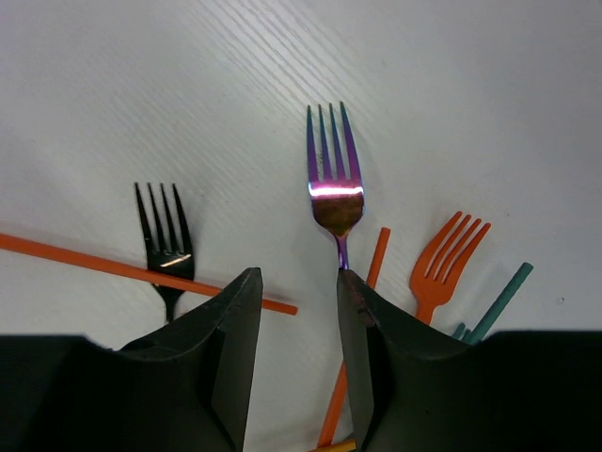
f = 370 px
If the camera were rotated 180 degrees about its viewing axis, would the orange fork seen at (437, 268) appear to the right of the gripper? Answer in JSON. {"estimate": "no"}
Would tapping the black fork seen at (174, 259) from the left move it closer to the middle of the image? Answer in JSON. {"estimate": "yes"}
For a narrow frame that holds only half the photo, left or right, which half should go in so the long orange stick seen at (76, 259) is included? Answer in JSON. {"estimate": "left"}
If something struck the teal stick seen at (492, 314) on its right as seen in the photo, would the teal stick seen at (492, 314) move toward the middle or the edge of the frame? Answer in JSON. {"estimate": "the middle"}
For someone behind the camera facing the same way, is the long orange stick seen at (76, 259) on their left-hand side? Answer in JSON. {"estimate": "yes"}
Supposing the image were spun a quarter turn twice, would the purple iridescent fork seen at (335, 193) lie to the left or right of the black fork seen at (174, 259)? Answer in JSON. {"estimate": "left"}
